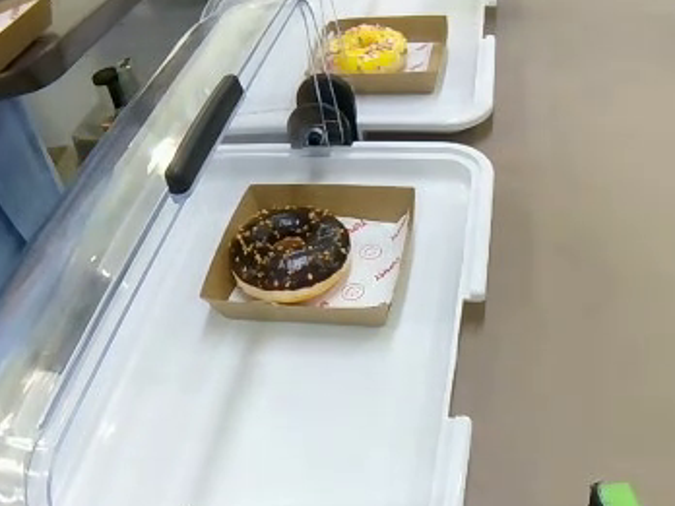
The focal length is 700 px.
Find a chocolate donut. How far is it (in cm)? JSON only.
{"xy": [288, 253], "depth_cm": 52.4}
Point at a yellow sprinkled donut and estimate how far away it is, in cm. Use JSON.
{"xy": [369, 49], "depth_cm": 71.7}
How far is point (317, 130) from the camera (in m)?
0.596
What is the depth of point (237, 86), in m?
0.375
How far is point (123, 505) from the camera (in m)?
0.429
